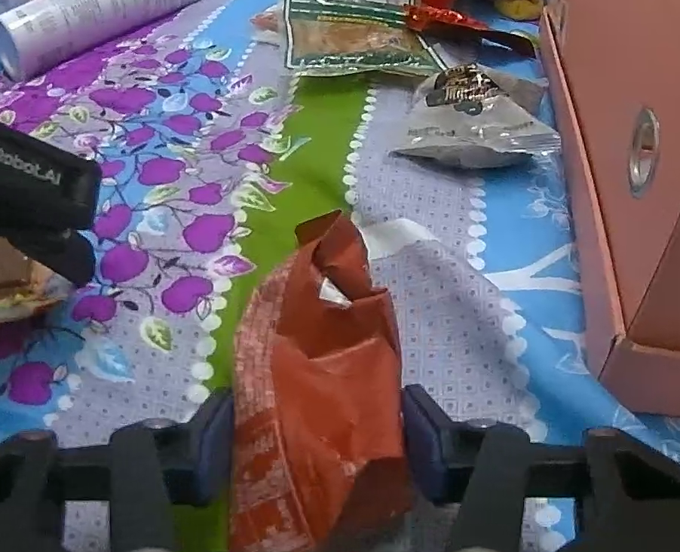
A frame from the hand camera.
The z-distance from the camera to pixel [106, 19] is 0.39 meters.
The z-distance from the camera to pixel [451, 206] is 0.24 meters.
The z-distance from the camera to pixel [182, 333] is 0.19 meters.
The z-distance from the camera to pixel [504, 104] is 0.25 meters.
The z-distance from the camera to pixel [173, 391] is 0.17 meters.
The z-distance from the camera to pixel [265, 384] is 0.13 meters.
